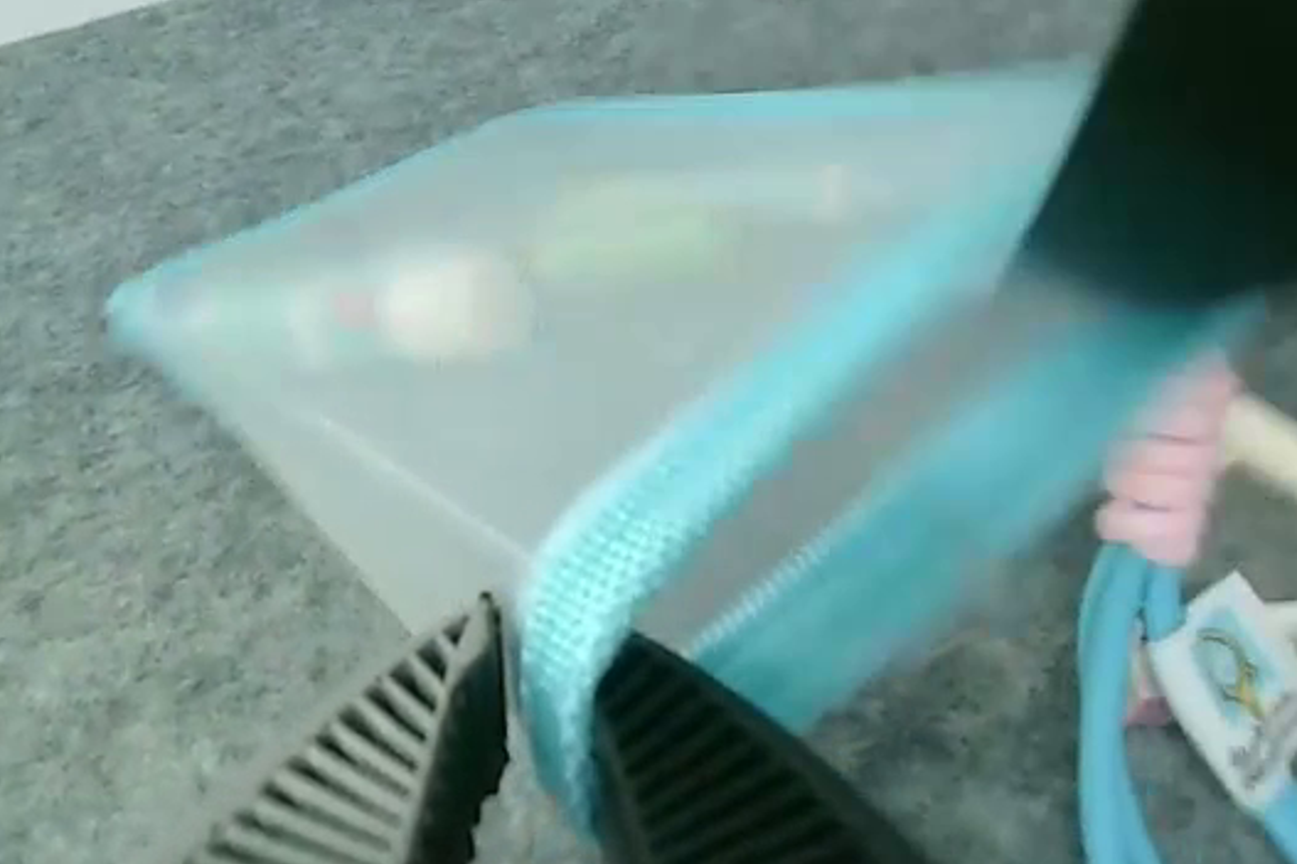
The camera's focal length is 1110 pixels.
the small printed tag seen at (1244, 700) grasp width: 24 mm
depth reading for the small printed tag seen at (1244, 700): 183 mm
